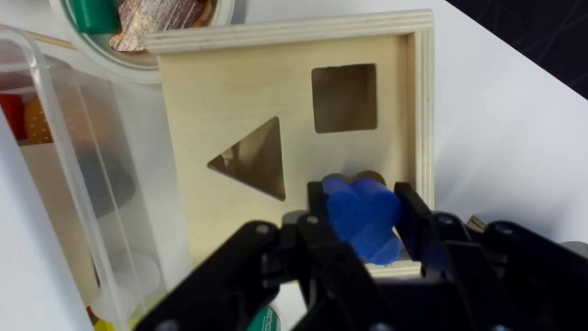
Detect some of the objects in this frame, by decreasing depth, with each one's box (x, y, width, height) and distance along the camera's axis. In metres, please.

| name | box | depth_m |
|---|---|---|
| wooden stick | [0, 24, 77, 26] | 0.295 |
| orange dotted toy | [24, 97, 29, 47] | 0.287 |
| white round bowl | [50, 0, 184, 83] | 0.286 |
| red toy | [0, 94, 27, 46] | 0.286 |
| clear plastic container | [0, 28, 165, 303] | 0.207 |
| wooden shape sorter box | [148, 11, 285, 253] | 0.178 |

